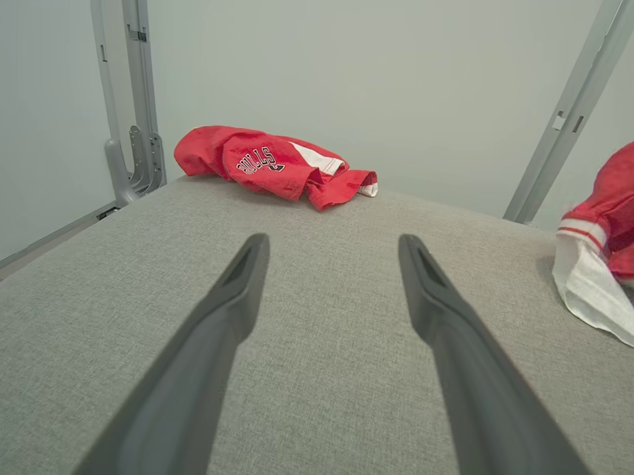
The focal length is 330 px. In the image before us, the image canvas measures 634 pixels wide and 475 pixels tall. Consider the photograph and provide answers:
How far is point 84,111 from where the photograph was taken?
664 millimetres

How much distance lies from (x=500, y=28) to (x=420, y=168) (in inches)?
11.21

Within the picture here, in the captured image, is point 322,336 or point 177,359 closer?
point 177,359

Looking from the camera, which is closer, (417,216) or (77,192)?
(417,216)

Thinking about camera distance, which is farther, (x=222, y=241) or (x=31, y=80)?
(x=31, y=80)

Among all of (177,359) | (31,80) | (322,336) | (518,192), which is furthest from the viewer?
(518,192)

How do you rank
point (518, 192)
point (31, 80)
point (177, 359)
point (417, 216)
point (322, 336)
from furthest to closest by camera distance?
1. point (518, 192)
2. point (31, 80)
3. point (417, 216)
4. point (322, 336)
5. point (177, 359)

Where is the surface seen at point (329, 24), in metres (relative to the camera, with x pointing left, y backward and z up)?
(-0.024, -0.601, 0.407)

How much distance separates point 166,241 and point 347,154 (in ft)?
1.651

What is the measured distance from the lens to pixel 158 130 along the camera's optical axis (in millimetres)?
834

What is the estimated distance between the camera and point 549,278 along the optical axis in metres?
0.345

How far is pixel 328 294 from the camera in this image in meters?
0.278

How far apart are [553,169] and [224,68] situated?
719 millimetres

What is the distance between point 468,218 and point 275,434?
372 millimetres

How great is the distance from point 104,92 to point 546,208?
3.233 feet

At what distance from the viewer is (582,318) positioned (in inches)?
11.41

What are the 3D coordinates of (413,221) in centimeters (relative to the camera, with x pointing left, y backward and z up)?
(-12.2, -40.8, 2.0)

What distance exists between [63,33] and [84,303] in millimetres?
618

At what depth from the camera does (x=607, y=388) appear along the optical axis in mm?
236

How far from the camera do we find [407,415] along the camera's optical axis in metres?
0.205

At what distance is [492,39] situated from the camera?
0.545 metres

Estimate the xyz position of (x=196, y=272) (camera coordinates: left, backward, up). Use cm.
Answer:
(10.3, -28.2, -3.1)

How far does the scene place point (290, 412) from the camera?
0.657 ft
